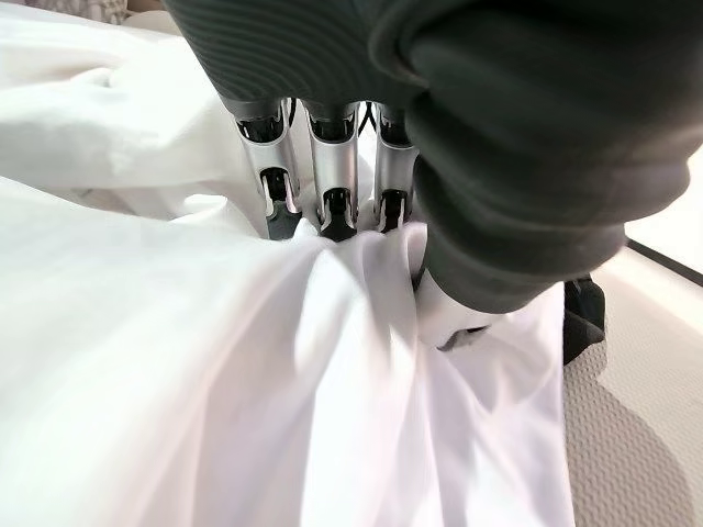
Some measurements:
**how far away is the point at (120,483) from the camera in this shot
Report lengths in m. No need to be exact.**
0.07 m

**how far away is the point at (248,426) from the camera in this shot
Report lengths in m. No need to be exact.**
0.09 m

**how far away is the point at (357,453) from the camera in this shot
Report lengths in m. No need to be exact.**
0.08 m

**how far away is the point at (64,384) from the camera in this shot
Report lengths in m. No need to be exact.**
0.09 m

